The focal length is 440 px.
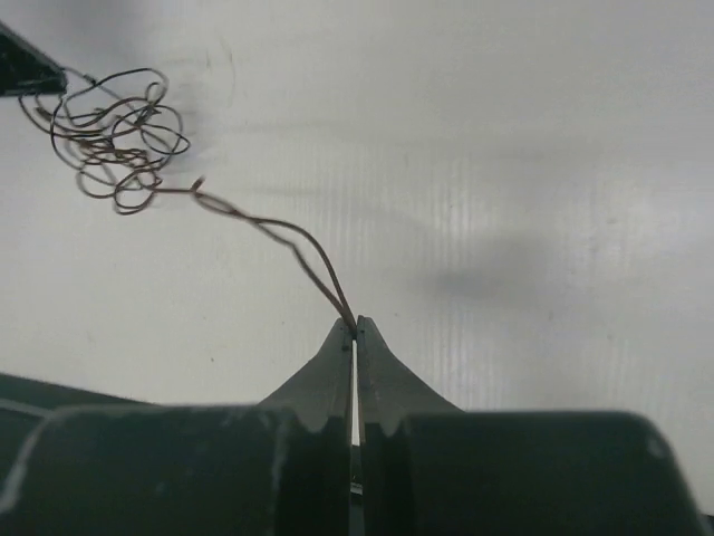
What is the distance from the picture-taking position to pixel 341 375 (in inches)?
3.69

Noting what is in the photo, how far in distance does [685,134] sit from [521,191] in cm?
7.0

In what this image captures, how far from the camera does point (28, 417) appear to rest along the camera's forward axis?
0.37 meters

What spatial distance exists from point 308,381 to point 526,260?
15.9 centimetres

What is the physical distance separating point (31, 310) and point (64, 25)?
0.22 meters

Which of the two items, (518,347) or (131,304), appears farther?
(131,304)

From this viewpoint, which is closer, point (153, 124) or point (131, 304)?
point (153, 124)

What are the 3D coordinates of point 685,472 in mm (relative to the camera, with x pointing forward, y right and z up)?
(203, 154, -94)

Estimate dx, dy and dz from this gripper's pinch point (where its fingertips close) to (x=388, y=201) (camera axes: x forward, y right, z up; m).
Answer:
(0.086, 0.018, 0.057)

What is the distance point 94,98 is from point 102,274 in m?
0.12

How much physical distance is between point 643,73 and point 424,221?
11.6 centimetres

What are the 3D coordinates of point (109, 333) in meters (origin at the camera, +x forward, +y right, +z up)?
(0.323, -0.186, -0.044)

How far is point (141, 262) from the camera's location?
30.3 centimetres

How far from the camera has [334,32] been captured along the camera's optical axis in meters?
0.23

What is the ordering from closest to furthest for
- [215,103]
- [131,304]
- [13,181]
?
[215,103] < [131,304] < [13,181]

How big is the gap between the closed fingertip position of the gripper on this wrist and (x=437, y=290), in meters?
0.10

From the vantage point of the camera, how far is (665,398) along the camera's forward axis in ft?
0.66

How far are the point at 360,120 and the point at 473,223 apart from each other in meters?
0.08

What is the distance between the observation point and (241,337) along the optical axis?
0.923ft

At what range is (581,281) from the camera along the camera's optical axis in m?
0.21

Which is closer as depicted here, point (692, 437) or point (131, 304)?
point (692, 437)

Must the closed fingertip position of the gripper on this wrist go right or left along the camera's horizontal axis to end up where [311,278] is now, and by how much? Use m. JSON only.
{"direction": "left", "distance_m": 0.026}

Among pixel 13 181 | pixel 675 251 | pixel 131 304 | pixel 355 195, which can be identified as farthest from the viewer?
pixel 13 181

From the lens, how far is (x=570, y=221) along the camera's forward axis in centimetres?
20.6

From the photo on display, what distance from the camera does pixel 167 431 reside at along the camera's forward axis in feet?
0.11

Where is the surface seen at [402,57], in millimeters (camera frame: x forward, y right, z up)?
(223, 23, 111)

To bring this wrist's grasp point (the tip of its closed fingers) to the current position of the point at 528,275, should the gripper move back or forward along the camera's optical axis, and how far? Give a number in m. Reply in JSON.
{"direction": "forward", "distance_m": 0.067}
